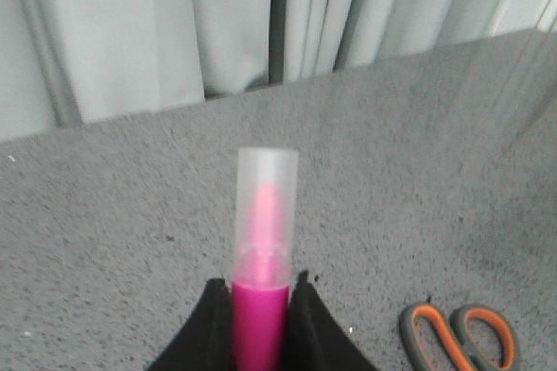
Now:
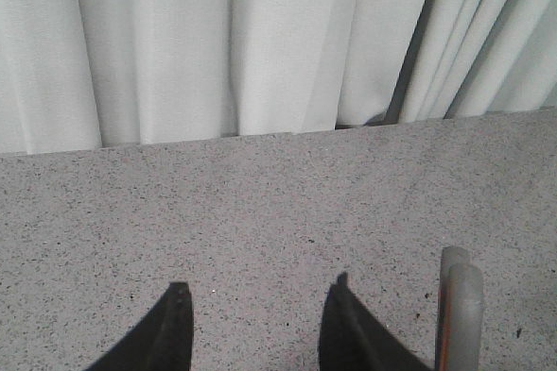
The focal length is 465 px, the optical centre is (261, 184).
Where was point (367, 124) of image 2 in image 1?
[247, 88]
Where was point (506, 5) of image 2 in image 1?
out of view
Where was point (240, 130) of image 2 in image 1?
[81, 116]
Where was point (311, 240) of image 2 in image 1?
[170, 236]
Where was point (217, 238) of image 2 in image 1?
[37, 258]
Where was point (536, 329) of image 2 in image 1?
[448, 293]
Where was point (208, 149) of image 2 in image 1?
[35, 146]
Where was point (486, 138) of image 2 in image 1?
[377, 86]
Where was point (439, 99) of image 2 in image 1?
[321, 51]
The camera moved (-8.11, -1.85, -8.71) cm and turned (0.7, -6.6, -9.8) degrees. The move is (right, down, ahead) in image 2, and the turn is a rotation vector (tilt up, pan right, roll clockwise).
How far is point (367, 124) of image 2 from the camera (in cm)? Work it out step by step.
Match in image 1: (247, 88)
Lens distortion: small
Without the rotation = (247, 88) rotated by (-0.7, 6.6, 9.8) degrees = (317, 97)
Disparity in x = 317 - 367 = -50 px
Pixels from centre = 317 - 261 = 56 px
Depth = (focal length * move right - pixels from centre * move ahead) / disparity = (465 * (-8.11) - 56 * (-8.71)) / (-50) = (-3771.15 - (-487.76)) / (-50) = -3283.39 / (-50) = 65.7 cm
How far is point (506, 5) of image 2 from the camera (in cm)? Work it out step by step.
Match in image 1: out of view, so can't triangulate
Depth by eye ≈ 58.8 cm
